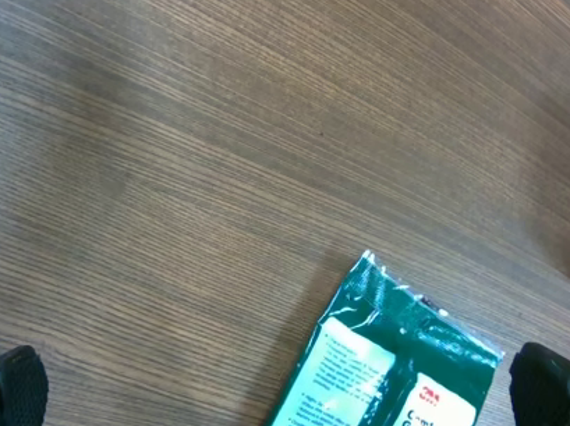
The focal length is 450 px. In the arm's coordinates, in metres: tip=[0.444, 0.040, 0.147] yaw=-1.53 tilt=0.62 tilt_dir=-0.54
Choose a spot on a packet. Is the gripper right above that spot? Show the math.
Packet: pixel (393, 372)
Spot straight below the gripper: (170, 289)
Gap right in the image ≈ 0.134 m
Gap up in the image ≈ -0.055 m
Image right, in the arm's axes = (cos(yaw), sin(yaw)) = (cos(-1.53), sin(-1.53)) = (0.041, -0.999)
Image up, in the arm's axes = (-sin(yaw), cos(yaw)) = (0.999, 0.041)
Move = gap right × image right + gap up × image up = 0.134 × (0.041, -0.999) + (-0.055) × (0.999, 0.041) = (-0.049, -0.136) m
Target = tip + move = (0.444, 0.040) + (-0.049, -0.136) = (0.395, -0.096) m
Length of the move = √((-0.049)² + (-0.136)²) = 0.145 m
Lined up (within 0.02 m)? 0.145 ≥ 0.02, so no
